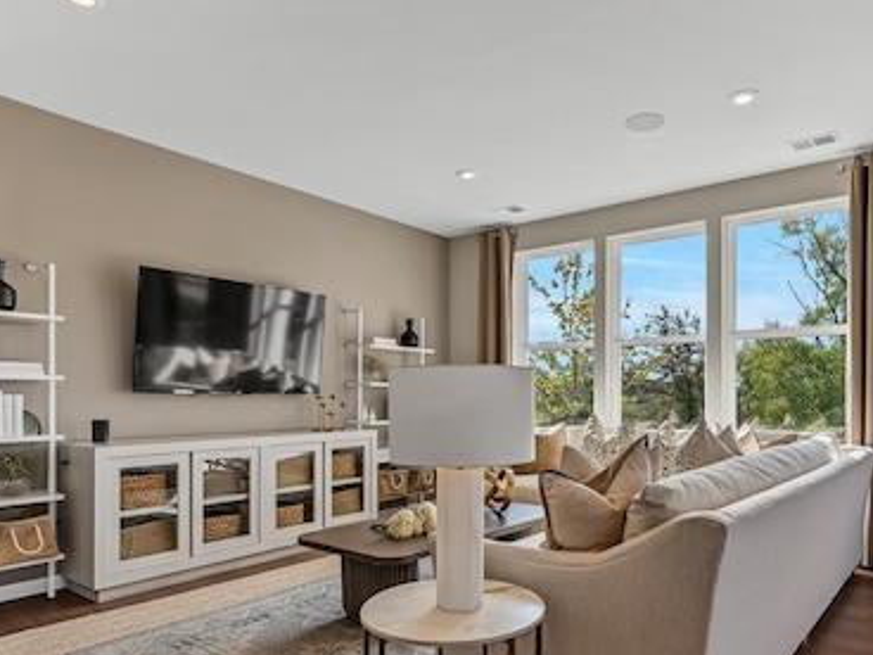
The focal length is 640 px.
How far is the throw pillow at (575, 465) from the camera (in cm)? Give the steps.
Endpoints: (560, 452), (601, 471)
Physical span ≈ 15.7 cm
Apparent span = √((601 − 560)² + (471 − 452)²) = 45 px
Distance = focal length × physical span ÷ apparent span = 640 × 15.7 ÷ 45 = 223.3 cm
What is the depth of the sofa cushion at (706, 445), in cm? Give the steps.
Endpoints: (677, 469), (737, 449)
Physical span ≈ 29.6 cm
Apparent span = √((737 − 677)² + (469 − 449)²) = 63 px
Distance = focal length × physical span ÷ apparent span = 640 × 29.6 ÷ 63 = 300.7 cm
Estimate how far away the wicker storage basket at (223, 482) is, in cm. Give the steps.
Endpoints: (203, 484), (249, 483)
Physical span ≈ 27.8 cm
Apparent span = √((249 − 203)² + (484 − 483)²) = 46 px
Distance = focal length × physical span ÷ apparent span = 640 × 27.8 ÷ 46 = 386.8 cm
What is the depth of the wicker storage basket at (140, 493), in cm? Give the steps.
Endpoints: (119, 491), (167, 491)
Physical span ≈ 26.3 cm
Apparent span = 167 − 119 = 48 px
Distance = focal length × physical span ÷ apparent span = 640 × 26.3 ÷ 48 = 350.7 cm
